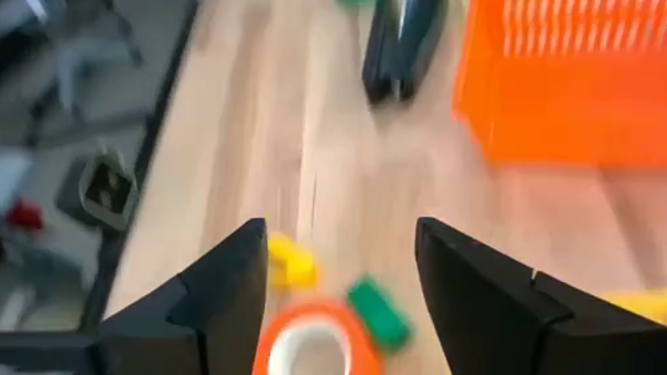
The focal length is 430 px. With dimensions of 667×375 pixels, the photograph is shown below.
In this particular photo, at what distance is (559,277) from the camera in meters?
0.219

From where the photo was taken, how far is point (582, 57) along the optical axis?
28.0cm

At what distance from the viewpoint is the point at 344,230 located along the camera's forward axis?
0.270m

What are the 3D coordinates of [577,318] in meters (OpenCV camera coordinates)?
(0.035, 0.019, 0.064)

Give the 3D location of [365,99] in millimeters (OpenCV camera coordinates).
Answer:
(23, -66, 324)

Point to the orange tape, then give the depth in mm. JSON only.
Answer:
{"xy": [306, 357], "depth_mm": 236}

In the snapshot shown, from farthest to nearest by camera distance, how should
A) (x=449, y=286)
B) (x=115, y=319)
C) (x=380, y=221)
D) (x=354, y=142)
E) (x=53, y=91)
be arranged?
1. (x=53, y=91)
2. (x=354, y=142)
3. (x=380, y=221)
4. (x=449, y=286)
5. (x=115, y=319)

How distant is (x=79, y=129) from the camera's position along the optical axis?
1855 millimetres

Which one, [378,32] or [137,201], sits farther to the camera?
[137,201]

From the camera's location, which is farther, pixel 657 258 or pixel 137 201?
pixel 137 201

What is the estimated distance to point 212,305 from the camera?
65 mm

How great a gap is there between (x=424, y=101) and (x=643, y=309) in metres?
0.182

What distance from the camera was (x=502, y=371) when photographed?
74 millimetres

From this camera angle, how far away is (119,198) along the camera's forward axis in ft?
1.043

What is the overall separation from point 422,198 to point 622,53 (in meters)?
0.154

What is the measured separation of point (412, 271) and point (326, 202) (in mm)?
73

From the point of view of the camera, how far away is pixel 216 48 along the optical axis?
1.398ft

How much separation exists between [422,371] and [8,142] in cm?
243.7
